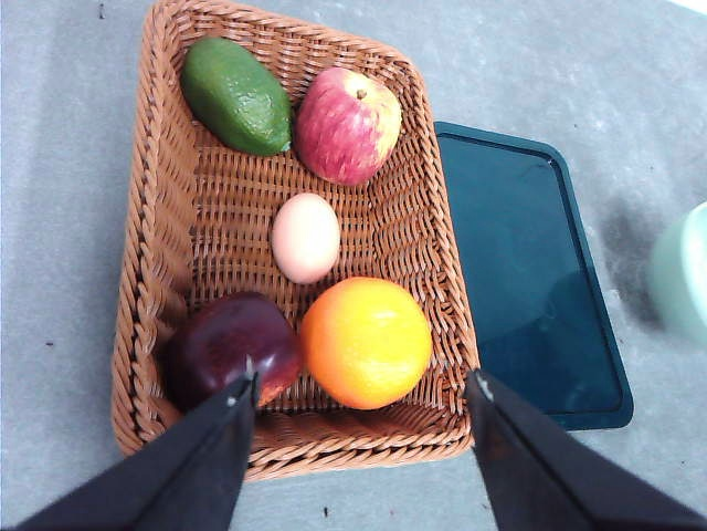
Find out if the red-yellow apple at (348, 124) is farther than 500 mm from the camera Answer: no
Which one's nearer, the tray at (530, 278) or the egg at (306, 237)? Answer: Pretty sure it's the egg.
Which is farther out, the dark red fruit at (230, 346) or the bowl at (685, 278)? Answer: I'd go with the bowl.
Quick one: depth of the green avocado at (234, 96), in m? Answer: The green avocado at (234, 96) sits about 0.315 m away.
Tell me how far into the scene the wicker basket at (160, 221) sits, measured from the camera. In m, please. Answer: About 0.272 m from the camera.
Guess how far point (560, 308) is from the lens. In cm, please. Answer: The camera is 43.2 cm from point (560, 308).
